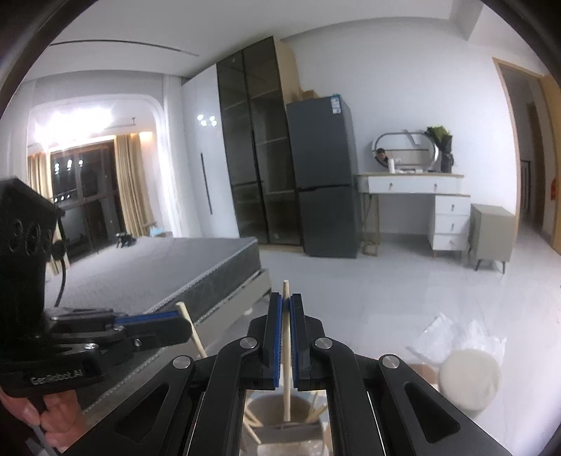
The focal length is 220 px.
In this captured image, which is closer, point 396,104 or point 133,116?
point 396,104

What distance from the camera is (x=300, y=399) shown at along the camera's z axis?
0.234 m

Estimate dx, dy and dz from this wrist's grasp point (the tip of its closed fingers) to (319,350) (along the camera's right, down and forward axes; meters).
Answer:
(0.012, 0.004, -0.055)

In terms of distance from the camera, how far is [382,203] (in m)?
2.032

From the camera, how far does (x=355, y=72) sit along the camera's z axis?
1.586 meters

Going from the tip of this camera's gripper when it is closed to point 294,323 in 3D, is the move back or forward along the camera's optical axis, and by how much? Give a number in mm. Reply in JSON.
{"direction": "back", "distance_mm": 33}

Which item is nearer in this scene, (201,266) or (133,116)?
(201,266)

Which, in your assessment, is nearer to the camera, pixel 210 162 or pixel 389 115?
pixel 389 115

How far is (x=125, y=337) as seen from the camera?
0.298ft

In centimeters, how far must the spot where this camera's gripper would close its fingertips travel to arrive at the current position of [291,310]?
2.1

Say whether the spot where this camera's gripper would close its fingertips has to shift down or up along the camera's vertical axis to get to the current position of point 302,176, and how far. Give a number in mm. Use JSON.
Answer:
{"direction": "up", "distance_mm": 593}

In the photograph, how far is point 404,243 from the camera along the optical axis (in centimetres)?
192.2

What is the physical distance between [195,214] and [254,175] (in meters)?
1.067

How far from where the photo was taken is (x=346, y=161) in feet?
5.081

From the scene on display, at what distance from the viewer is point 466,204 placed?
1.266 m

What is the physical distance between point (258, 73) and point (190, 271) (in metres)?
1.958

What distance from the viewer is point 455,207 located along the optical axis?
1317 millimetres

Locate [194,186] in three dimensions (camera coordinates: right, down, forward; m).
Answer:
(-1.160, -0.719, 2.506)

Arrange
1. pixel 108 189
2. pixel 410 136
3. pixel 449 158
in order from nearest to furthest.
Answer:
1. pixel 449 158
2. pixel 410 136
3. pixel 108 189

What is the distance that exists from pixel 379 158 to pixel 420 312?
143.7 centimetres

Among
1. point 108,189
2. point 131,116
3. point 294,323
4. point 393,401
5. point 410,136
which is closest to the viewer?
point 393,401

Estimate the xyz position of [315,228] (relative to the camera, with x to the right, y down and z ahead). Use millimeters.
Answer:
(256, -130, 1872)

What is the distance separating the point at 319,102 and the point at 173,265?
1575mm

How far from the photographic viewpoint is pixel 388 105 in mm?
1585

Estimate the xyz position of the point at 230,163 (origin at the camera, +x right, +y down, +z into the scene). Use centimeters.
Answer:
(-59.8, -85.6, 215.8)

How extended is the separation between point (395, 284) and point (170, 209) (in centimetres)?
269.7

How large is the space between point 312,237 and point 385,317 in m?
1.025
